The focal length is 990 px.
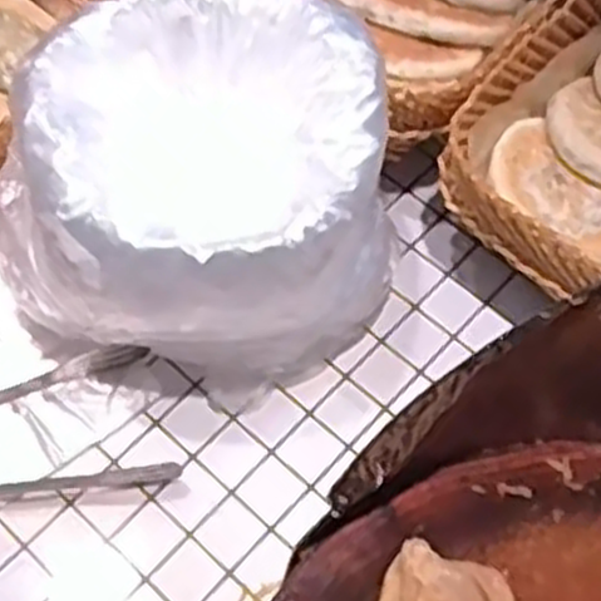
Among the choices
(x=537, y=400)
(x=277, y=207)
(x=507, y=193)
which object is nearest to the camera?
(x=277, y=207)

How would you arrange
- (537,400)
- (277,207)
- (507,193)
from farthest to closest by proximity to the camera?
(507,193)
(537,400)
(277,207)

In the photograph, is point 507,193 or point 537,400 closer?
point 537,400

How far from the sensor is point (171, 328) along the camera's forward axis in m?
0.580

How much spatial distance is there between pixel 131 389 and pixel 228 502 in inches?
4.05

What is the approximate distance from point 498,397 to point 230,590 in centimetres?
20.9

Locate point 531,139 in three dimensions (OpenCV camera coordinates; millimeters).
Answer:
(162, -113, 710)

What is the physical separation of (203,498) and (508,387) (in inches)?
8.34

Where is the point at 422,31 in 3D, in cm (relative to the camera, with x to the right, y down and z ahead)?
(9.0, -19.9, 74.2)

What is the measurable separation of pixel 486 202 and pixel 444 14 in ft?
0.597

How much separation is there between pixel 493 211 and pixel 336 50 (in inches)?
5.75

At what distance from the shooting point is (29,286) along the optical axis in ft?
2.026

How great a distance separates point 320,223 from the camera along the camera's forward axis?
55.2 centimetres

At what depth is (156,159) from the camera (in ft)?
1.828

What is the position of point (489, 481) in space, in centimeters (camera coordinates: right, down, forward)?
(11.4, 10.9, 61.2)

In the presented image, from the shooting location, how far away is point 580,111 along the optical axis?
71.3 cm

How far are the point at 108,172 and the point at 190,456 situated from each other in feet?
0.728

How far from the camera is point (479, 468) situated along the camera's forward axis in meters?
0.616

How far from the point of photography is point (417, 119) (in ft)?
2.230

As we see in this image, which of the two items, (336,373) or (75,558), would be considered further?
(336,373)

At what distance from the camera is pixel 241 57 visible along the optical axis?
0.628 metres

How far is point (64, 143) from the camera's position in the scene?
54.5 cm

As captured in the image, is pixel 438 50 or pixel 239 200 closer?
pixel 239 200
